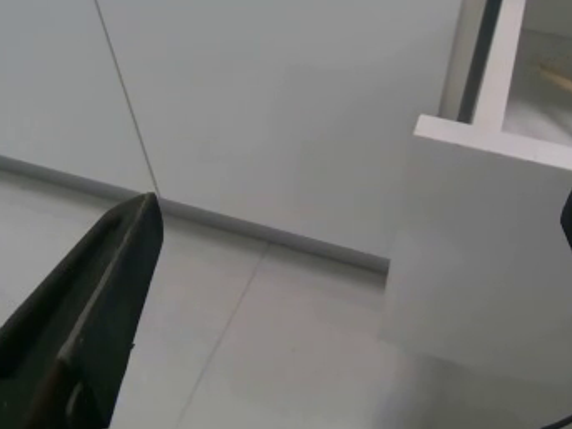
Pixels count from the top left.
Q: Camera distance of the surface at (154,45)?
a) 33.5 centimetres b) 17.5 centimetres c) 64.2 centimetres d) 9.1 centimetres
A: c)
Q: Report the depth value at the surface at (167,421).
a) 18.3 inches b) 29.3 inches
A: b)
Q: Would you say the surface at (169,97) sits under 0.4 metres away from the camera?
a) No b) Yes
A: a)
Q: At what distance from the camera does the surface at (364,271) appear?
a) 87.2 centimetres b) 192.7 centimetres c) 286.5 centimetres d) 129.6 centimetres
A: a)
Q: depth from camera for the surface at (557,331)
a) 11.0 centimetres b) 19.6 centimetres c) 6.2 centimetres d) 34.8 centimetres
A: d)
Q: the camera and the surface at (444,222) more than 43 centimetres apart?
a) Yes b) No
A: b)
